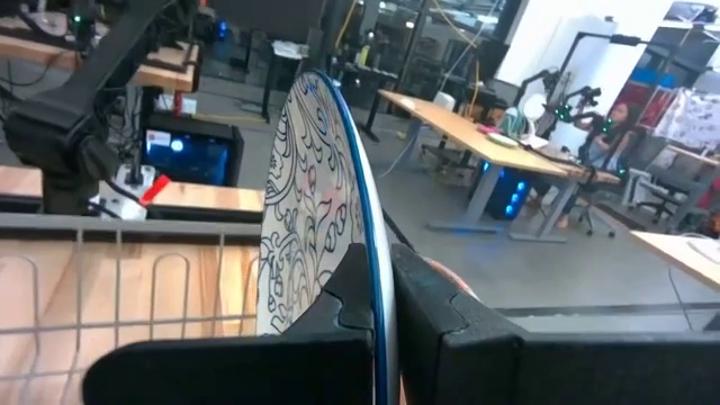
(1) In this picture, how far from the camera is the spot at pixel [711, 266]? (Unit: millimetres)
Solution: 1261
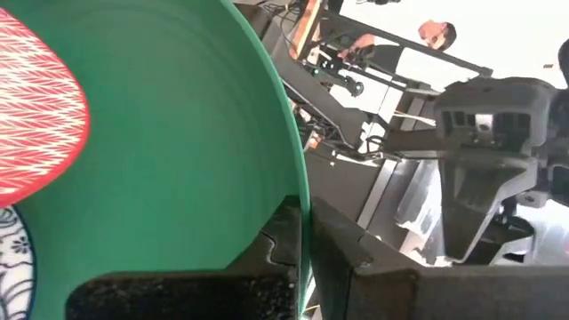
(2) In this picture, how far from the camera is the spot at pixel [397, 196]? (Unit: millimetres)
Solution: 3707
